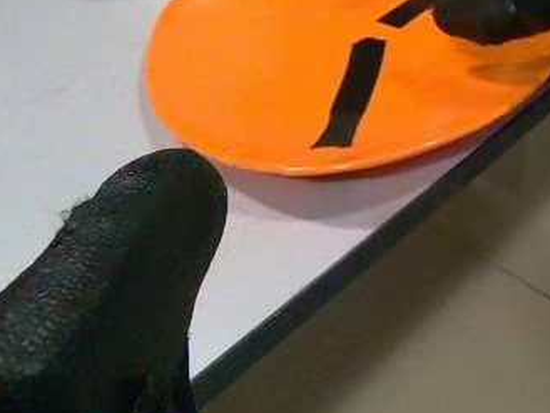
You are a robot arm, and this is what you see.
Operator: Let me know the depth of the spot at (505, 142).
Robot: 28.5 centimeters
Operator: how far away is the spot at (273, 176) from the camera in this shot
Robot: 28.4 centimeters
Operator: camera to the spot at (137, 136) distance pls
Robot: 32.3 centimeters
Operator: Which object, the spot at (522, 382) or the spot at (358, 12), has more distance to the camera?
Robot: the spot at (522, 382)
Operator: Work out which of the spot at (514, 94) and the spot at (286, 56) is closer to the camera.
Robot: the spot at (514, 94)
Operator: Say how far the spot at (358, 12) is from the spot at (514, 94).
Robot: 11.9 centimeters
